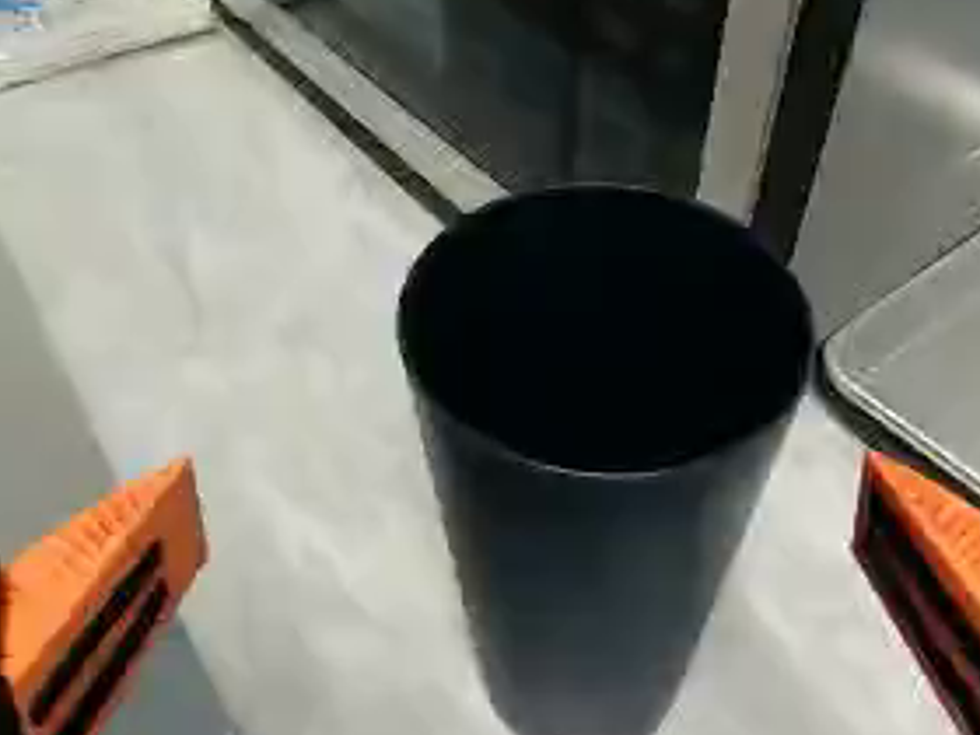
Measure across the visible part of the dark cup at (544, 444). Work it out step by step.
Actual span ≈ 7.7 cm
Edge pixels: (414, 390), (744, 527)
Span in the image = √((744 − 414)² + (527 − 390)²) = 357 px
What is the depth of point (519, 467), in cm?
15.5
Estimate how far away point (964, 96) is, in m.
0.306
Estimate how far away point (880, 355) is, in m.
0.386
